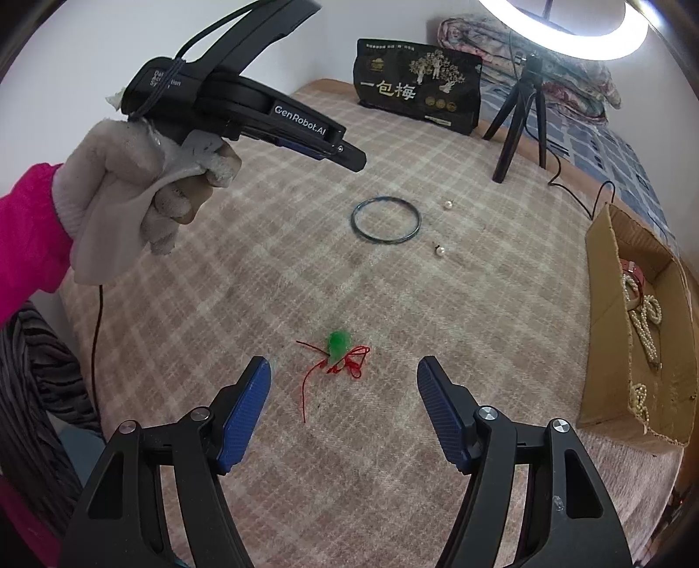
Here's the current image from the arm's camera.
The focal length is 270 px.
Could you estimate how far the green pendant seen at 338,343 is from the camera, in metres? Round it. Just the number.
0.19
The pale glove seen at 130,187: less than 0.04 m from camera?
Nope.
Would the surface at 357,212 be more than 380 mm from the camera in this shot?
Nope.
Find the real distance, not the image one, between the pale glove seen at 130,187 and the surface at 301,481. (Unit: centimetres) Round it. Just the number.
21
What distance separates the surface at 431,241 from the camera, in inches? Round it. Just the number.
9
